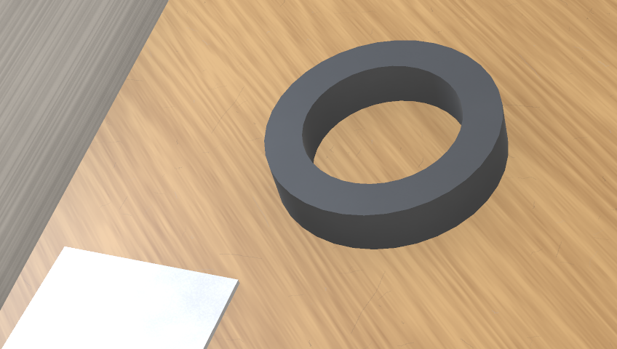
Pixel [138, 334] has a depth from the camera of 57 centimeters.
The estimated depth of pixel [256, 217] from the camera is 61 centimeters.
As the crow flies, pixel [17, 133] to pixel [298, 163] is 13 centimeters.
